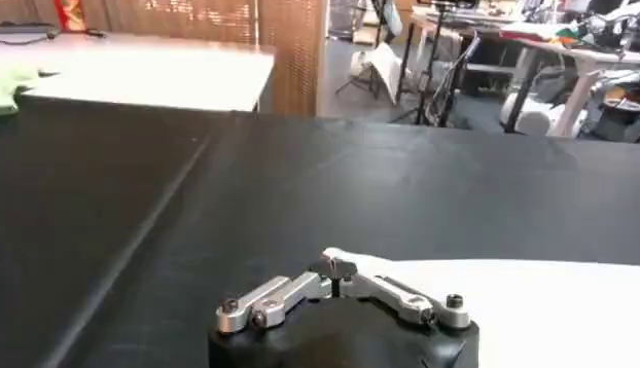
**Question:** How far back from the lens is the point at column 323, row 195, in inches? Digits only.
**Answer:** 14.1

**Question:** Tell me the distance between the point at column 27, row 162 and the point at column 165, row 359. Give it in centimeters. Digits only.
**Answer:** 31.3

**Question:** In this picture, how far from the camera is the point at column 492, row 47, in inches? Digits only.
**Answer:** 147.8

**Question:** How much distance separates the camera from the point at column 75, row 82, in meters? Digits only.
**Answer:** 0.611

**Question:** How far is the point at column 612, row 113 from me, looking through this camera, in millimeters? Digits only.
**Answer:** 2822

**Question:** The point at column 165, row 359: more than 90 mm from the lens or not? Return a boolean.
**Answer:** True

